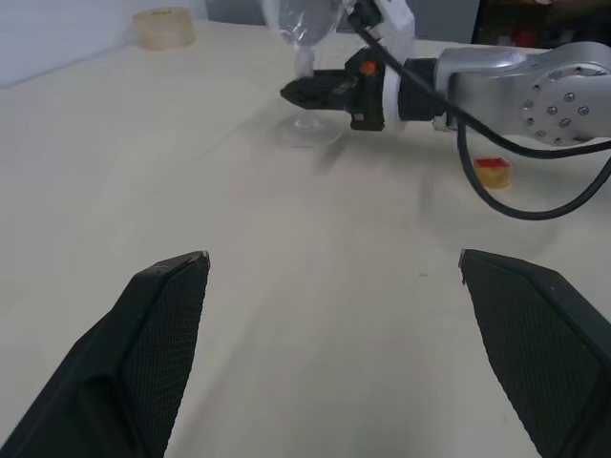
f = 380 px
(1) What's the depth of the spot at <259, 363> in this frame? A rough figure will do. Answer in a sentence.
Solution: The spot at <259, 363> lies at roughly 20 cm from the camera.
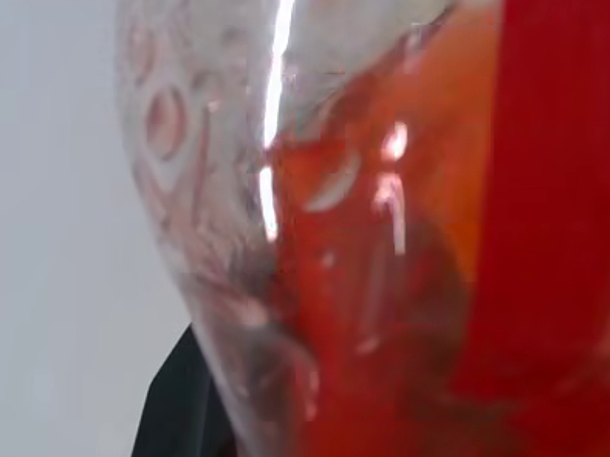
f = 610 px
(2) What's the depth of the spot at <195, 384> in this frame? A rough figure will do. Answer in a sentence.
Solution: The spot at <195, 384> lies at roughly 7 cm from the camera.
